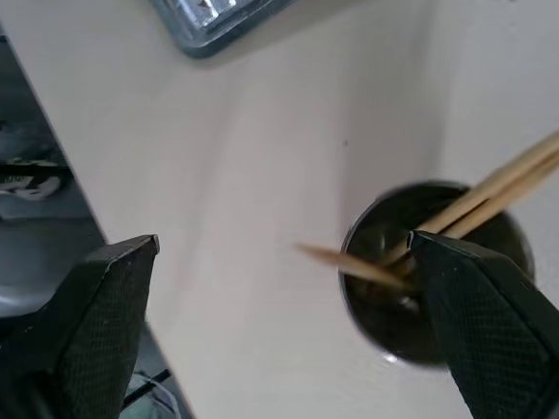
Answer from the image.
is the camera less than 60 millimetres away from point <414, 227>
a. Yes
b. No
b
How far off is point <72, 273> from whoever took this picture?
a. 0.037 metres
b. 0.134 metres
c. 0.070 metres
c
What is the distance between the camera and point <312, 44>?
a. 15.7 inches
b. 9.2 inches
b
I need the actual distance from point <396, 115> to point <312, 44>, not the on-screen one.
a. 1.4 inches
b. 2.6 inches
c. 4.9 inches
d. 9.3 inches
b
